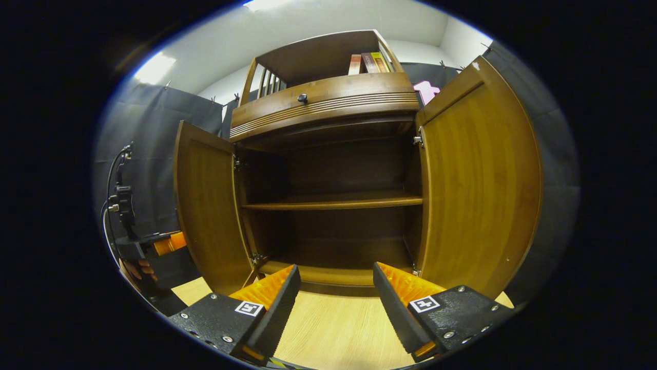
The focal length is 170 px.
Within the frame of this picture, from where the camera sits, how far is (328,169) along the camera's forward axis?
0.793 m

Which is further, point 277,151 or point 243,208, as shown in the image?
point 277,151

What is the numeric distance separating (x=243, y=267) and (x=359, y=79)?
2.523 ft

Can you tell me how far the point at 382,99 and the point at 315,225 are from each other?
72.3 cm

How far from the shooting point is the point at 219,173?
0.434 meters

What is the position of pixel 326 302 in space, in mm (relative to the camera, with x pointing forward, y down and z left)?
(459, 463, 11)

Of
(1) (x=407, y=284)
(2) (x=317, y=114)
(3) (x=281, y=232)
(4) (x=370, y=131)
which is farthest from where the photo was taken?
(3) (x=281, y=232)

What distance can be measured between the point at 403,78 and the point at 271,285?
1.811 ft

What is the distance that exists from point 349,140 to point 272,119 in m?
0.340

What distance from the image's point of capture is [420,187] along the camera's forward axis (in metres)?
0.383

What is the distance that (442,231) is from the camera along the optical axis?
0.811ft

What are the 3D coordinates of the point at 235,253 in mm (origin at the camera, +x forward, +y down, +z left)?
(437, 241, 311)

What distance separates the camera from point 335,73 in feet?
2.565

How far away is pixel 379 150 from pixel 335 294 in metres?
0.728

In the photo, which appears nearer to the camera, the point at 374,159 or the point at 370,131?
the point at 370,131

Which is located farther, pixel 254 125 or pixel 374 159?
pixel 374 159

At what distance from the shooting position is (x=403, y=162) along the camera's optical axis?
602 millimetres

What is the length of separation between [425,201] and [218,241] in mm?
575

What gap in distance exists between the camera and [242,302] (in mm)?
70

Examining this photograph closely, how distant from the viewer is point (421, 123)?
0.301m

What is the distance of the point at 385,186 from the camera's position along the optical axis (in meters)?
0.737

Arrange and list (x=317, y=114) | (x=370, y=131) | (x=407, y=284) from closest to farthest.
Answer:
(x=407, y=284) < (x=317, y=114) < (x=370, y=131)

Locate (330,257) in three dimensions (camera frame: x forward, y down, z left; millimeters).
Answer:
(631, 325, -4)
